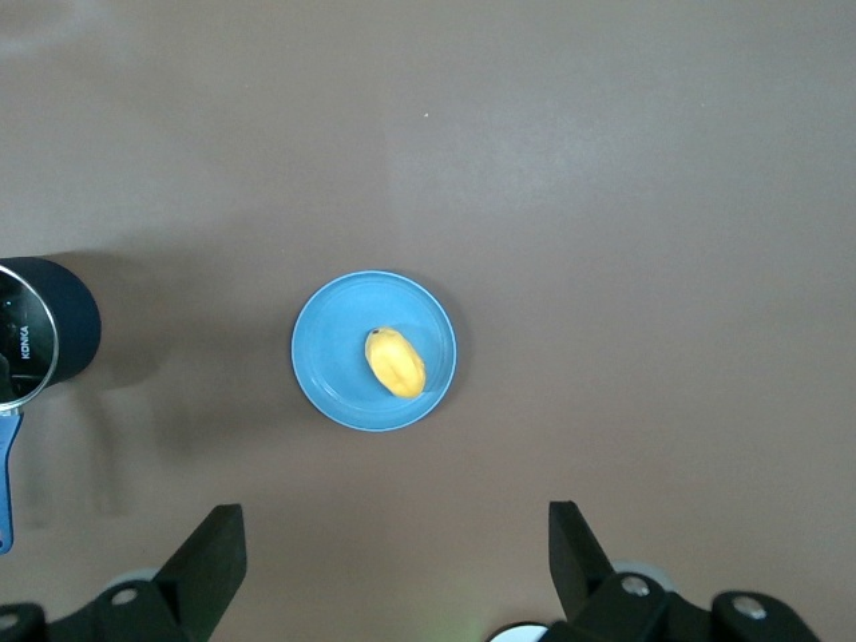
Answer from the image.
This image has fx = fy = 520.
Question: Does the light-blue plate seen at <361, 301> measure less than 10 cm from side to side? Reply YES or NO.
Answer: NO

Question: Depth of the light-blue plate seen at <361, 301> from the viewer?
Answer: 628 mm

